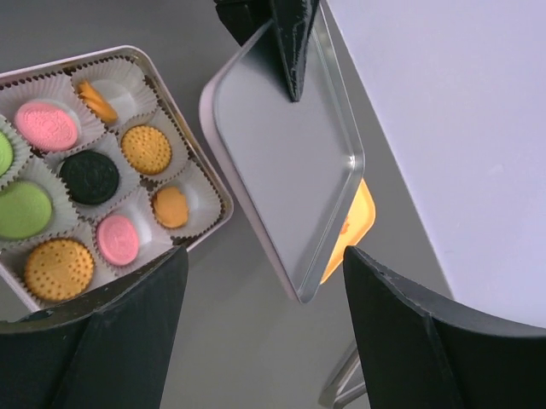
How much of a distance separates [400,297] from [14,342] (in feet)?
0.272

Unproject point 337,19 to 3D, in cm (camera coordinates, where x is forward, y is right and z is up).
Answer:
(62.4, 12.1, 35.5)

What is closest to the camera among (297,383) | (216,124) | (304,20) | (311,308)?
(216,124)

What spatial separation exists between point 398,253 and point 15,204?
1.946 feet

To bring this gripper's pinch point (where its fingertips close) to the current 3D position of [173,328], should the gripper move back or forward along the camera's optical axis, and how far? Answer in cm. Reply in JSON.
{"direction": "back", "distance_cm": 2.2}

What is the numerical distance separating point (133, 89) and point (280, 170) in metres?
0.182

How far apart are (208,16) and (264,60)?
267 millimetres

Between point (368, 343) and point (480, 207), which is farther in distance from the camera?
point (480, 207)

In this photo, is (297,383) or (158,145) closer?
(158,145)

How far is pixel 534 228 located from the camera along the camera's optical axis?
0.590 meters

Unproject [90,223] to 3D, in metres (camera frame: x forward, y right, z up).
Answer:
(0.266, -0.147, -0.013)

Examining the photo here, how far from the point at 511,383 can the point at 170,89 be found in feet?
1.281

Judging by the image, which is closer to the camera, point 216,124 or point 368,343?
point 368,343

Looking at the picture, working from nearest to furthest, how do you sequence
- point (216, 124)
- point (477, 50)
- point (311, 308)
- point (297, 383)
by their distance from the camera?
point (216, 124) → point (297, 383) → point (311, 308) → point (477, 50)

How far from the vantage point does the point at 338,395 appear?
0.467 metres

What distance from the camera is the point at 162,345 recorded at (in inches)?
4.48

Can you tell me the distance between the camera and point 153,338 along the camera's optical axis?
0.105 metres

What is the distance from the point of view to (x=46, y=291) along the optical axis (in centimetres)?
24.3

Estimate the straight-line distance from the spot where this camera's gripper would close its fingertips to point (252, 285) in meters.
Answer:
0.264

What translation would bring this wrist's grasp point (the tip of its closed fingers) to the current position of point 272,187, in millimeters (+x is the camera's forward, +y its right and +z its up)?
(86, 3, 34)

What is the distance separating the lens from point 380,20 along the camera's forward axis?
0.579 m

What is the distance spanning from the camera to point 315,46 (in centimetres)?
29.2

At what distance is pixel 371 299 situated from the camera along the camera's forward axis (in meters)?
0.109

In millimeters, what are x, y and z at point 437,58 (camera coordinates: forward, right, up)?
(554, 275, 250)

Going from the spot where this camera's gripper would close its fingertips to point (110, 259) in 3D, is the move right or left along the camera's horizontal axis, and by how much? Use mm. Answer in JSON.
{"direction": "left", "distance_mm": 129}

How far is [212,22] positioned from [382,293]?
0.438m

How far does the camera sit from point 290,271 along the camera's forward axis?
251 millimetres
